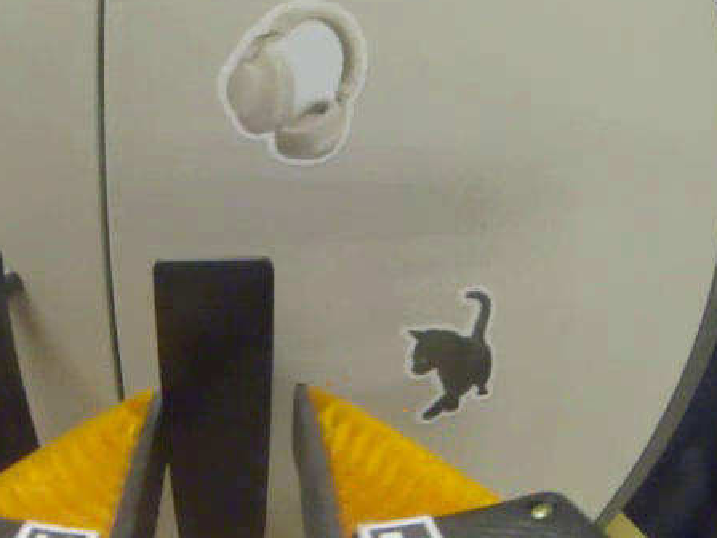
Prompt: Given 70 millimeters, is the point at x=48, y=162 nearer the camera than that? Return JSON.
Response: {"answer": false}

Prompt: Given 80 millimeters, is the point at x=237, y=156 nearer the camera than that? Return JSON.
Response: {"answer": false}

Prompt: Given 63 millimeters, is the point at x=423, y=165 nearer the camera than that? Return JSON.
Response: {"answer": false}

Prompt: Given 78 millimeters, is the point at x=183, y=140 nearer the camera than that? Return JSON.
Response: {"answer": false}

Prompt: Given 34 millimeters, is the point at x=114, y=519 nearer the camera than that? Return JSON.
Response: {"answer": false}

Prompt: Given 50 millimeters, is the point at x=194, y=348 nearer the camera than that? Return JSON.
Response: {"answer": false}

